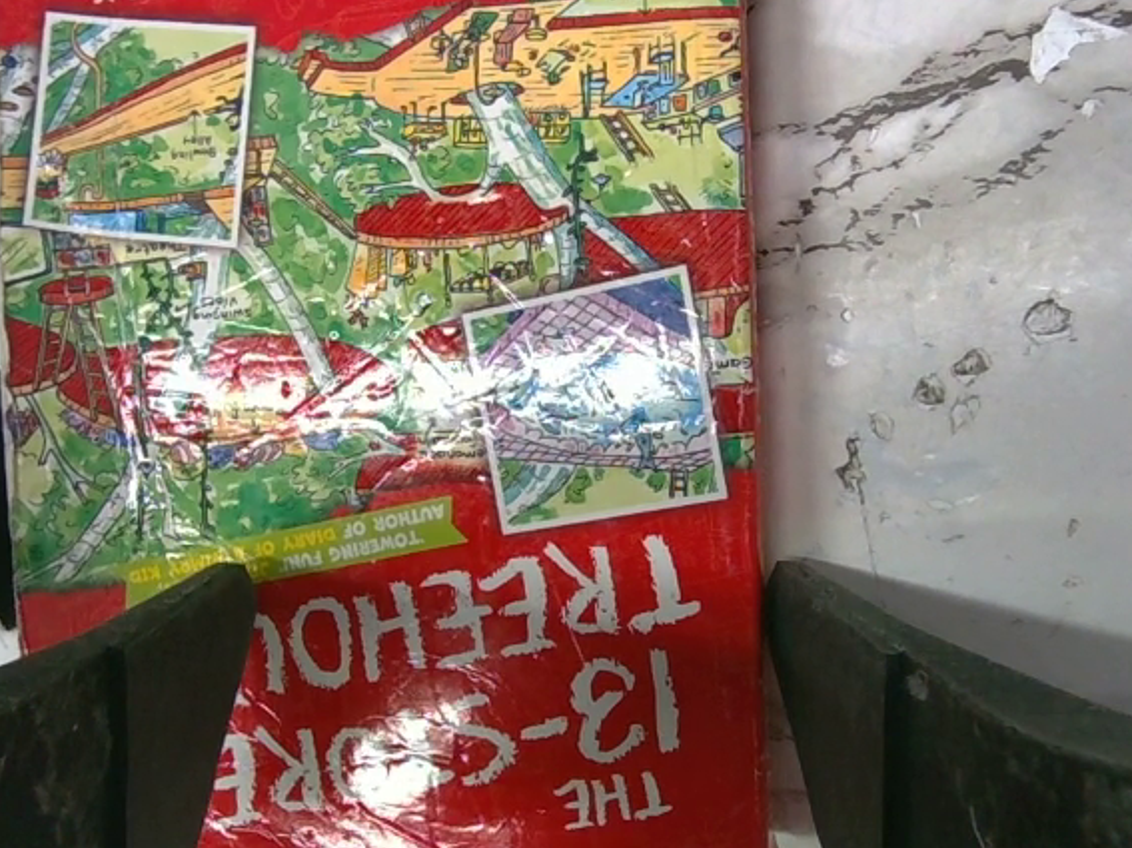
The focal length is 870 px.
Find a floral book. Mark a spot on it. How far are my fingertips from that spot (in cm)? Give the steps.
Where the fingertips would meet: pixel (503, 577), depth: about 14.9 cm
Floral book: pixel (380, 266), depth: about 14.8 cm
Forward = object depth - fingertip depth = 14.8 - 14.9 = -0.1 cm
Right of the fingertips: about -2.1 cm
Down from the fingertips: about -5.3 cm
Straight-line distance = sqrt(forward^2 + right^2 + down^2) = sqrt((-0.1)^2 + (-2.1)^2 + (-5.3)^2) = 5.7 cm
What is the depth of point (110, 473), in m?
0.160
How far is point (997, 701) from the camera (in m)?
0.084
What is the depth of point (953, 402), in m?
0.131
